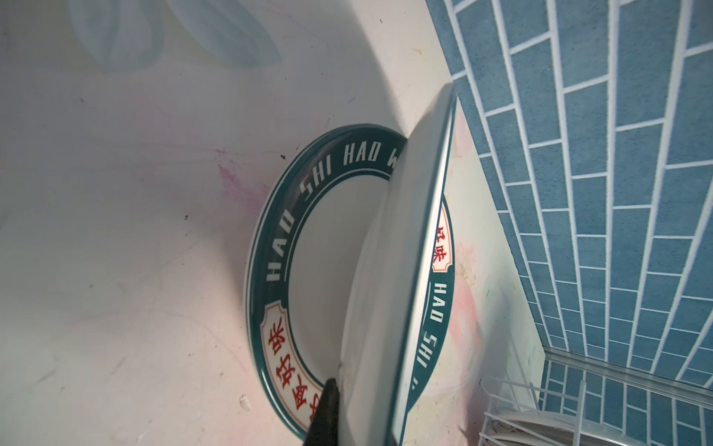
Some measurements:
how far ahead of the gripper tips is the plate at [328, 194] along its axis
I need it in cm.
9.4 cm in the pointing direction.

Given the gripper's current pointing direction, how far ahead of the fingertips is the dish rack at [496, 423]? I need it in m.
That'd be 0.139 m.

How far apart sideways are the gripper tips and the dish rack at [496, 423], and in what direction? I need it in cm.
It comes to 20.8 cm to the right.

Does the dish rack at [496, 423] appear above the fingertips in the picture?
No.

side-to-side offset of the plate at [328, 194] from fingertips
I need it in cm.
Just about 1.0 cm to the left.

